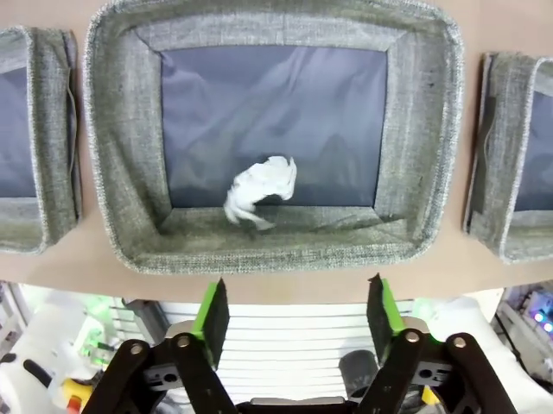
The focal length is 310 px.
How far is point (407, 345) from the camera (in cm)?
9.4
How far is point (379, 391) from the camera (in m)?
0.08
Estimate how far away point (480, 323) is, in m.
0.49
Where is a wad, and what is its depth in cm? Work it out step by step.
Pixel: (260, 191)
Edges: (246, 219), (279, 155)
Span in pixels = √((279 − 246)² + (219 − 155)²) = 72 px
Physical span ≈ 7.1 cm
Depth = focal length × physical span / span in pixels = 310 × 7.1 / 72 = 30.6 cm
